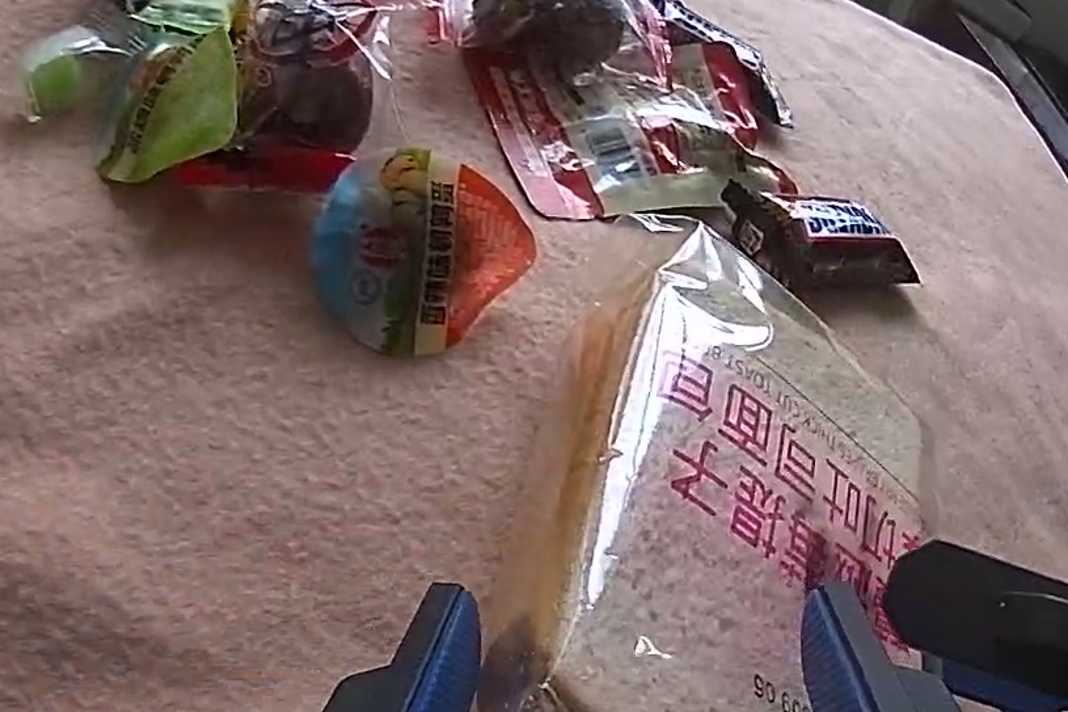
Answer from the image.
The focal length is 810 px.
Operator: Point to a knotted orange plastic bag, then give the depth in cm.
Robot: Not visible.
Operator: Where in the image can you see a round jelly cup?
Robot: (416,251)
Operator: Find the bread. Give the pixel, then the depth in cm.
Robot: (724,546), 13 cm
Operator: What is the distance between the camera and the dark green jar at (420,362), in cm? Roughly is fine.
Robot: No dark green jar in this image.
